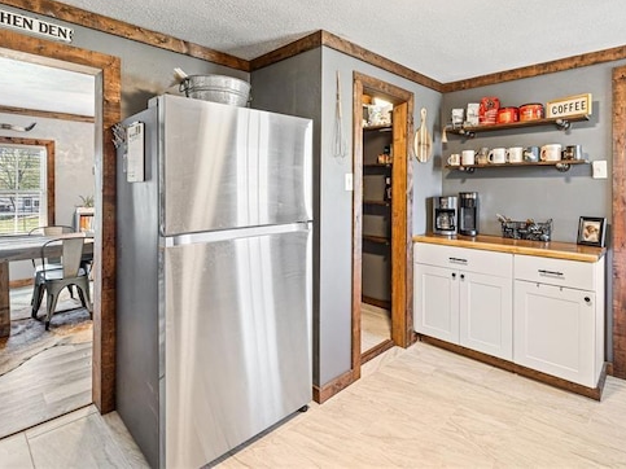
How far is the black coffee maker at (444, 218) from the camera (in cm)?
319.7
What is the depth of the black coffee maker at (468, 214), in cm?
314.3
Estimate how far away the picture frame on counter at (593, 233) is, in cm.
260.7
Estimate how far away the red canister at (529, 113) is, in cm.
282.6
